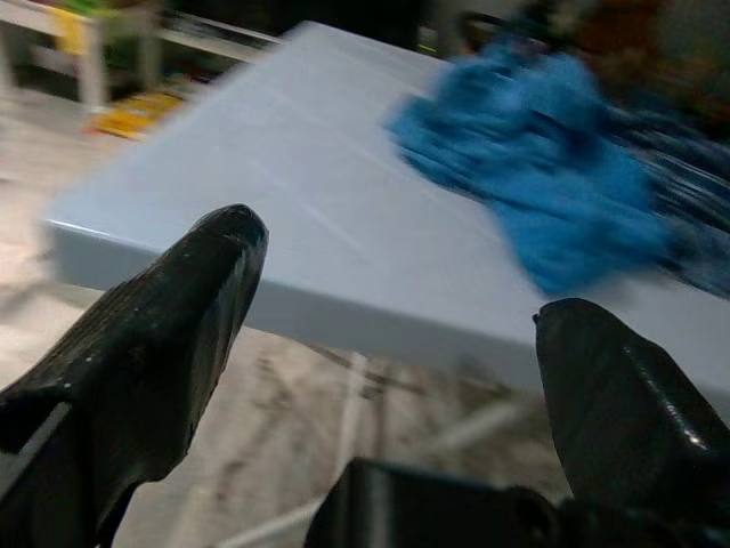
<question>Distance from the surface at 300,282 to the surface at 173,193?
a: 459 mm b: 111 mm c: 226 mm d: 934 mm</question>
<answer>b</answer>
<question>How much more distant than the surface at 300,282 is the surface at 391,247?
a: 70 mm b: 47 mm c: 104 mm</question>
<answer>b</answer>
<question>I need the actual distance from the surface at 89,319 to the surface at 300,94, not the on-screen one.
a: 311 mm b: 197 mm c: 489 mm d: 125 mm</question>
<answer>c</answer>
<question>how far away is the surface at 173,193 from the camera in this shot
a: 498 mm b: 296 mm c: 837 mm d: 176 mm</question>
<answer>b</answer>
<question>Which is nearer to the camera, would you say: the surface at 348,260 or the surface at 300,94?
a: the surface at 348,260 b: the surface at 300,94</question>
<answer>a</answer>
